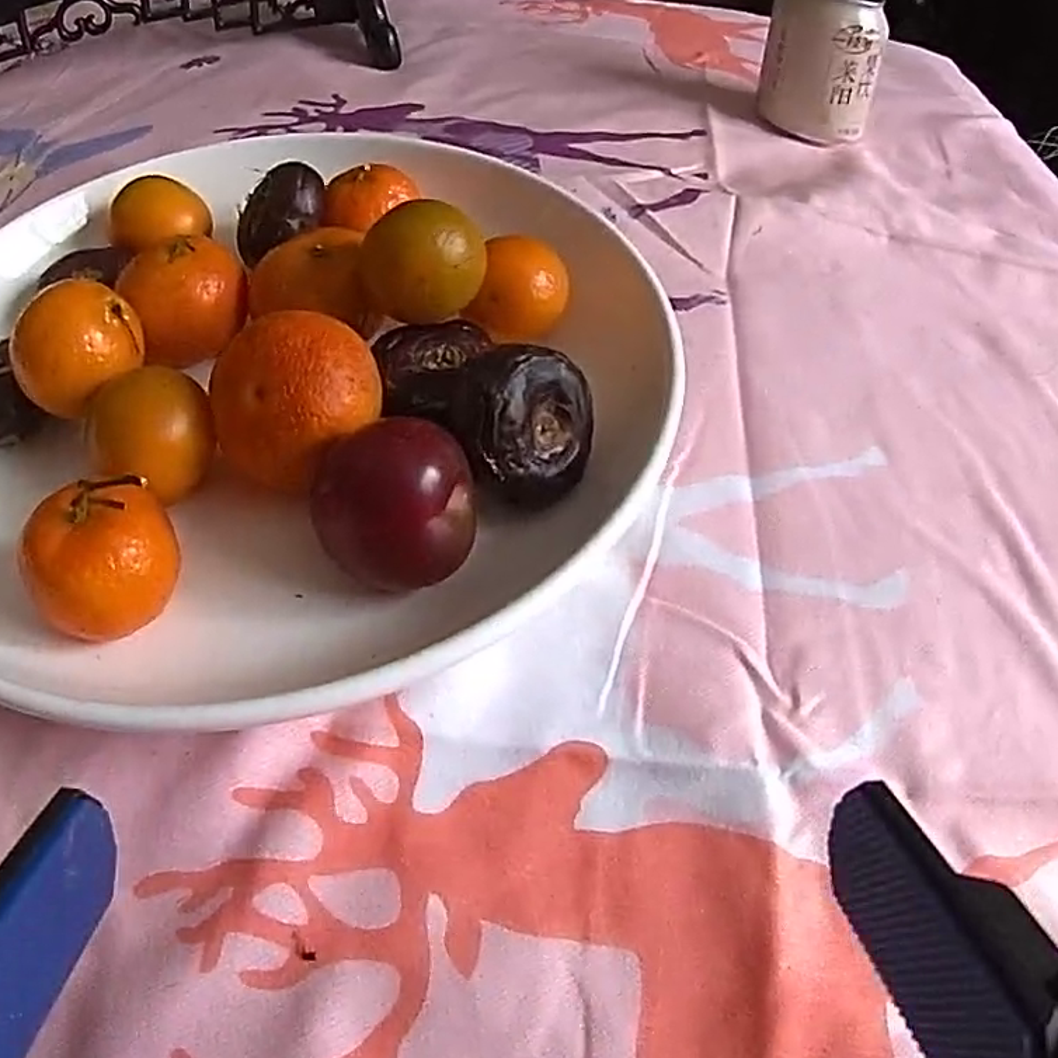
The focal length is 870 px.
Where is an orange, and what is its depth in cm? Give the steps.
Position in the image: (298, 382)
Edges: (228, 457), (352, 329)
Size in pixels = sqrt((352 - 228)^2 + (457 - 329)^2) = 178 px
Physical size: about 4.5 cm
Distance = focal length * physical size / size in pixels = 870 * 4.5 / 178 = 22.0 cm
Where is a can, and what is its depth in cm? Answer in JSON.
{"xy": [828, 28], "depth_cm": 36.0}
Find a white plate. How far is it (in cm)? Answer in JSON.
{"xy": [260, 636], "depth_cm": 20.5}
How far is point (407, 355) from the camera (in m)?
0.237
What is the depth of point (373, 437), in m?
0.197
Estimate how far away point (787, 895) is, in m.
0.169
